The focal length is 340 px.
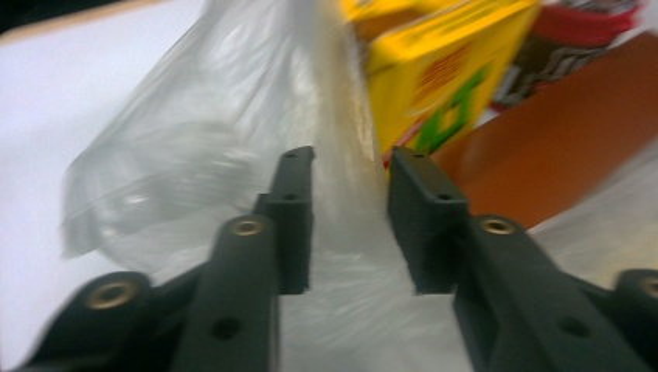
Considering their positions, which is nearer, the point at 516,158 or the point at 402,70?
the point at 402,70

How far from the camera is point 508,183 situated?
0.436 feet

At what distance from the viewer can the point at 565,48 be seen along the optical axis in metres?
0.18

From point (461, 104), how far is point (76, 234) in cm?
19.9

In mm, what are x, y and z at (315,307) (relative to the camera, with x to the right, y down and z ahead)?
(-6, 54, 151)

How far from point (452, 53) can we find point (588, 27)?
4.90 inches

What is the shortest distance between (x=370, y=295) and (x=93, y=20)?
33.2cm

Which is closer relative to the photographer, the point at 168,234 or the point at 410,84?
the point at 410,84

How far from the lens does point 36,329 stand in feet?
0.50

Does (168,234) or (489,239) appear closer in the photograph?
(489,239)

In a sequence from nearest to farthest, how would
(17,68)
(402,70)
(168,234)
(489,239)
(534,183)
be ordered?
(489,239) < (402,70) < (534,183) < (168,234) < (17,68)

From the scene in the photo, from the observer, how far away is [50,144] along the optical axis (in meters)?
0.21

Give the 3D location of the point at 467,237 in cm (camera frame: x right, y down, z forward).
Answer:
(3.1, 1.1, 7.5)

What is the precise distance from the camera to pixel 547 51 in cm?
18.8

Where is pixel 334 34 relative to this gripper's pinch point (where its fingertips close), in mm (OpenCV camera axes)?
(-3, -45, 2)

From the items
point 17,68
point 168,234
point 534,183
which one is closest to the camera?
point 534,183

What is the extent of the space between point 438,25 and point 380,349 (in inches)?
4.99

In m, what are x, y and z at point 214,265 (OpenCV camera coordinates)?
(-0.021, 0.015, 0.063)

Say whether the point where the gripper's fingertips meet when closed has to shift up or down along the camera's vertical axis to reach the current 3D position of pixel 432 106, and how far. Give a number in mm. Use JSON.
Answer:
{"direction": "up", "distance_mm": 25}

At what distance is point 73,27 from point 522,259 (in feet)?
1.23

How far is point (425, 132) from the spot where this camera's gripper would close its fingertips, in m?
0.05

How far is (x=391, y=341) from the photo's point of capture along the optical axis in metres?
0.15

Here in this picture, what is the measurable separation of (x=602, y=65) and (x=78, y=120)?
1.042ft

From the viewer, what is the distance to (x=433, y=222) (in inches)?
3.10

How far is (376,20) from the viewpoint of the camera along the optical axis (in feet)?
0.34

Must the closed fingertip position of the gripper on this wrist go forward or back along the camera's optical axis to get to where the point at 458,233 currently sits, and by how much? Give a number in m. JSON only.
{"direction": "back", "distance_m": 0.028}

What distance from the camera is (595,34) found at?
17.5 centimetres
